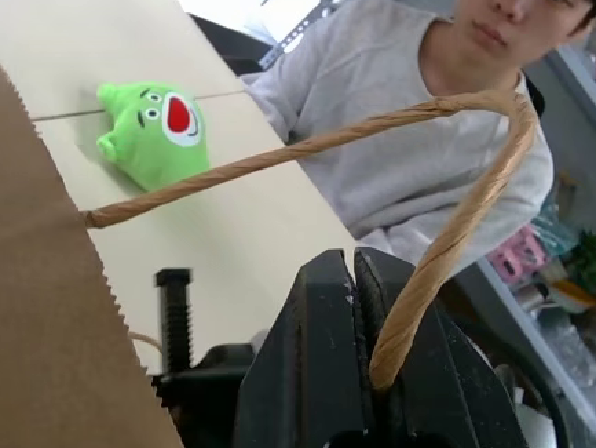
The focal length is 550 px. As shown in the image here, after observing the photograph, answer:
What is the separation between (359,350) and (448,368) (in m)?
0.011

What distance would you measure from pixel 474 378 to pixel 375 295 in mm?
17

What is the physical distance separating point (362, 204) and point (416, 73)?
0.679 ft

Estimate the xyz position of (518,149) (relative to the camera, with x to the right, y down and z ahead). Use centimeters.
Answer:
(3.1, -1.0, 7.6)

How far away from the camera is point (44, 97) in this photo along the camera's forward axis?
384 mm

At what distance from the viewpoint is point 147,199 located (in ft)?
0.363

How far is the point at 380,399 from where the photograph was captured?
0.063m

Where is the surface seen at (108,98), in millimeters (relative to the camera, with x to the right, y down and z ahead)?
(-145, -96, 416)

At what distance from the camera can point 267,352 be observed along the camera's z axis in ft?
0.222

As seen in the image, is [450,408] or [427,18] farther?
[427,18]

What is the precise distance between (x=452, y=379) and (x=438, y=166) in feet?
2.508

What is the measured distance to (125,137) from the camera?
1.273ft

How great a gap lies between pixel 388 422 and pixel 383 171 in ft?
2.562

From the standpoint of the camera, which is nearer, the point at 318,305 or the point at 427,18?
the point at 318,305

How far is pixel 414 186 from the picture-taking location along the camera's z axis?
80.5 centimetres

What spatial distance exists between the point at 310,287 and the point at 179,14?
2.198 feet

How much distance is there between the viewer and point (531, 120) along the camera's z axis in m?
0.078

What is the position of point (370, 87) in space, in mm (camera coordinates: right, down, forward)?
(111, -208, 833)

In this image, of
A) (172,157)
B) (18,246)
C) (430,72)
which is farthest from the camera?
(430,72)

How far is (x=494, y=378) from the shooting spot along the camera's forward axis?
6.6 centimetres

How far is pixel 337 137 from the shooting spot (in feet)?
0.379

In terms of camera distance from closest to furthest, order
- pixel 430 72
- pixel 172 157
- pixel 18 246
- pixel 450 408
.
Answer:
pixel 450 408 < pixel 18 246 < pixel 172 157 < pixel 430 72

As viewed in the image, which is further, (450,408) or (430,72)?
(430,72)
